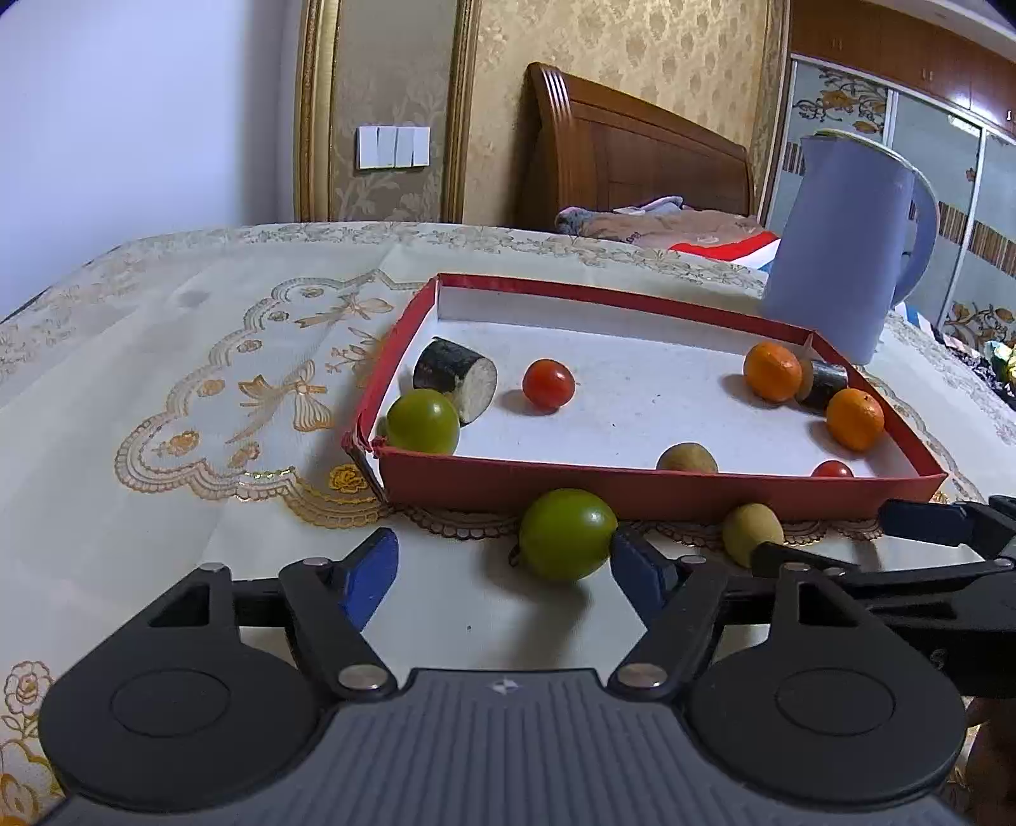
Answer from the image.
Going to the blue kettle after the green fruit @ column 566, row 528, would the gripper head left or right?
right
Trimming the image upward from its lower edge, which of the red tomato @ column 548, row 382 or the green fruit @ column 566, row 528 is the first to be trimmed off?
the green fruit
Swiping on a touchscreen showing this image from the blue kettle straight over to the red tomato @ column 548, row 382, would the swipe go right or left?
left
If a horizontal line swept down the image from its top edge, which would it touch first, the green fruit @ column 566, row 528 or the red tomato @ column 548, row 382?
the red tomato
